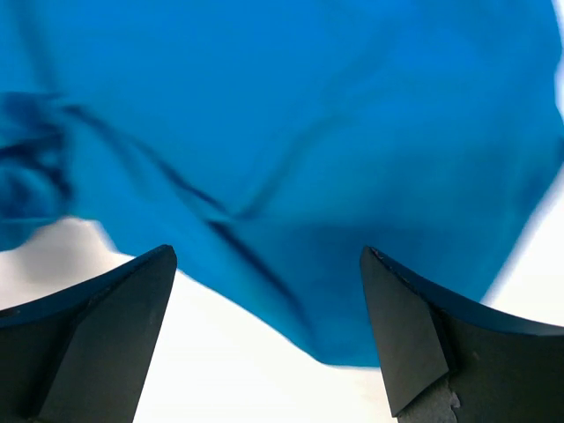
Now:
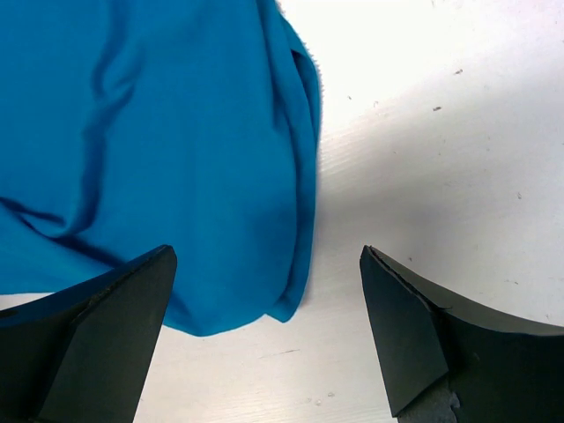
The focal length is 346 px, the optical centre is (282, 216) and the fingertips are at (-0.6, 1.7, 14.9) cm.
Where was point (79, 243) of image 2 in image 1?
[232, 234]
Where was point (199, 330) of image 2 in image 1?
[321, 355]
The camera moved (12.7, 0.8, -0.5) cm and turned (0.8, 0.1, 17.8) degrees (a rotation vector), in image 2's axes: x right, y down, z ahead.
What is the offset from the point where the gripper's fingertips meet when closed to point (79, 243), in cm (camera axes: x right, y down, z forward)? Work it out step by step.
In image 1: (232, 234)
Lens distortion: small
With the camera's turn undone = (232, 234) rotated by (-0.8, -0.1, -17.8) degrees = (240, 253)
Disparity in x = 240 - 79 = 161 px
Pixels from centre = 240 - 282 = -42 px
Depth = (focal length * move right - pixels from centre * move ahead) / disparity = (346 * 12.7 - (-42) * (-0.5)) / 161 = (4394.2 - 21) / 161 = 4373.2 / 161 = 27.2 cm
Right of the camera = (x - centre x) * depth / focal length = (79 - 282) * 27.2 / 346 = -16.0 cm
Down from the camera = (y - centre y) * depth / focal length = (243 - 216) * 27.2 / 346 = 2.1 cm
Offset = (right, down, depth) - fingertips = (-16.0, 2.1, 27.2) - (-0.6, 1.7, 14.9) = (-15.4, 0.4, 12.3) cm
Between the fingers? no
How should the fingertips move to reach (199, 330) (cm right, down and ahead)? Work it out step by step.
In image 1: (321, 355)
Lens distortion: small
With the camera's turn undone = (321, 355) rotated by (-0.8, -0.1, -17.8) degrees = (362, 342)
Disparity in x = 362 - 199 = 163 px
Pixels from centre = 362 - 282 = 80 px
Depth = (focal length * move right - pixels from centre * move ahead) / disparity = (346 * 12.7 - 80 * (-0.5)) / 163 = (4394.2 - (-40)) / 163 = 4434.2 / 163 = 27.2 cm
Right of the camera = (x - centre x) * depth / focal length = (199 - 282) * 27.2 / 346 = -6.5 cm
Down from the camera = (y - centre y) * depth / focal length = (330 - 216) * 27.2 / 346 = 9.0 cm
Offset = (right, down, depth) - fingertips = (-6.5, 9.0, 27.2) - (-0.6, 1.7, 14.9) = (-5.9, 7.3, 12.3) cm
Between the fingers? no
